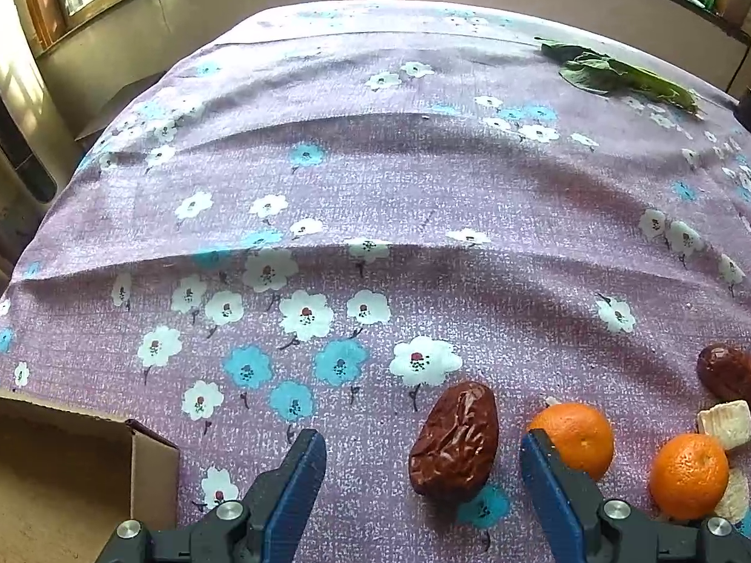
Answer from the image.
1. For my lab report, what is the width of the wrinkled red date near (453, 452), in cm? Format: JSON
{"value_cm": 2.6}
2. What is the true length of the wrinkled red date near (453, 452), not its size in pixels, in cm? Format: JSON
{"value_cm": 4.3}
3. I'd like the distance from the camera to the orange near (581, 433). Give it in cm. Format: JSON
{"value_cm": 11.9}
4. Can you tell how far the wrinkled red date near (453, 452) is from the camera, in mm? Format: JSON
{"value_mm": 115}
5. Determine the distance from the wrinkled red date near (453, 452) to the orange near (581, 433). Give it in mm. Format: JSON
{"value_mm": 46}
